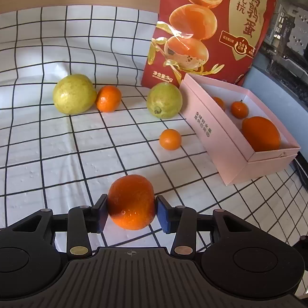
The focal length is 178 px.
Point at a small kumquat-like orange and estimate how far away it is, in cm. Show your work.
Position in the image: (170, 139)
Opposite edges: (170, 129), (170, 150)
Size in pixels = 150 - 129 = 21 px
Physical size: about 2.8 cm
Depth = focal length * physical size / size in pixels = 178 * 2.8 / 21 = 23.7 cm
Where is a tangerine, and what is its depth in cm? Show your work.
Position in the image: (109, 98)
Opposite edges: (105, 112), (112, 85)
Size in pixels = sqrt((112 - 105)^2 + (112 - 85)^2) = 28 px
Physical size: about 4.2 cm
Depth = focal length * physical size / size in pixels = 178 * 4.2 / 28 = 26.7 cm
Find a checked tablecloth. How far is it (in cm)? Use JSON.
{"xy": [24, 151], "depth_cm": 19.6}
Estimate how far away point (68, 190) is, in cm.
17.5
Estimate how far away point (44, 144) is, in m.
0.21
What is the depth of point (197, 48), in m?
0.26
